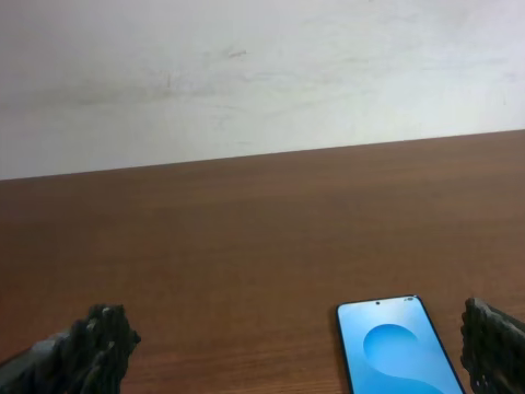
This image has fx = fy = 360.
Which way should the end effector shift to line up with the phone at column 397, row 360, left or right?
From what I can see, right.

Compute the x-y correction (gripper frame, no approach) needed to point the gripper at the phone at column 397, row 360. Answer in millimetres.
Move 73 millimetres right and 150 millimetres down.

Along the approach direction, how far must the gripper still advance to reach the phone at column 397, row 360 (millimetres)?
Around 111 millimetres to go.

